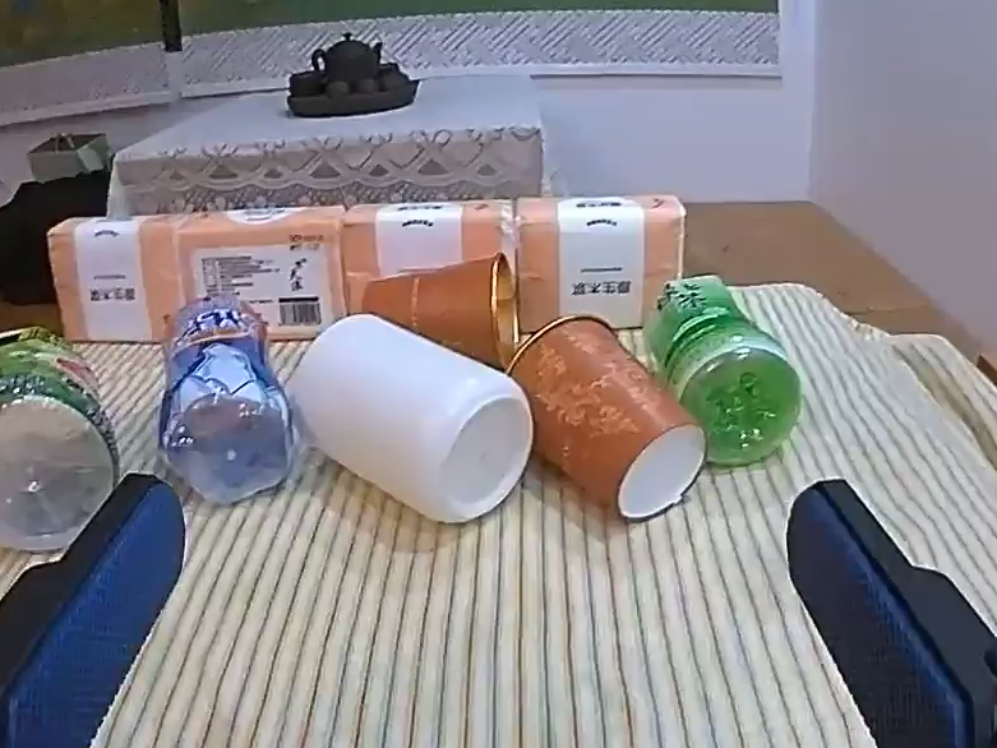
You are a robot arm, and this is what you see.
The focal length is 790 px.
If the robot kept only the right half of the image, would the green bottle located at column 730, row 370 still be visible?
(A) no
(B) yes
(B)
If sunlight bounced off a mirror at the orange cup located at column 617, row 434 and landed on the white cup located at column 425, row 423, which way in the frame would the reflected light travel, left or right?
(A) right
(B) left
(B)
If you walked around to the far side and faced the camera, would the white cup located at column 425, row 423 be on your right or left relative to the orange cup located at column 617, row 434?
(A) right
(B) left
(A)
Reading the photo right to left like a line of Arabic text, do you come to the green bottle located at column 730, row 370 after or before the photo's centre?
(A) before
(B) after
(A)
